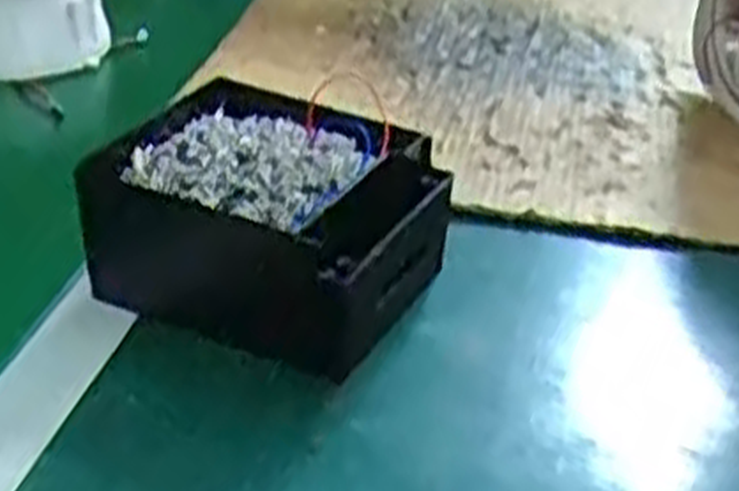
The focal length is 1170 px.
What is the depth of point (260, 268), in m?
0.554
